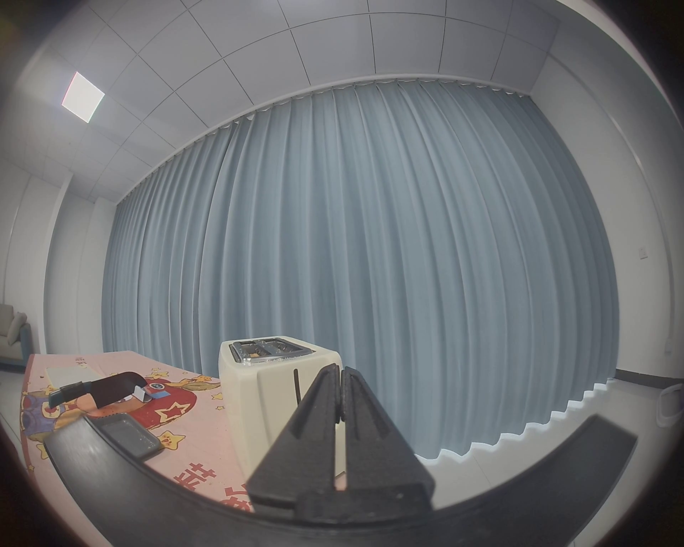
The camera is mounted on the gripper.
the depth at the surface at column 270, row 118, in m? 1.294 m
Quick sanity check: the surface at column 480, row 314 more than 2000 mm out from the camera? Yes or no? no
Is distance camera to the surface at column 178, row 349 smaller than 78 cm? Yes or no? no
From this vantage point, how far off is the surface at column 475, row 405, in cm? 71.8 cm
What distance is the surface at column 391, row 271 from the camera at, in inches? 36.0 in
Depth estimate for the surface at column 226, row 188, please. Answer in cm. 121.6 cm
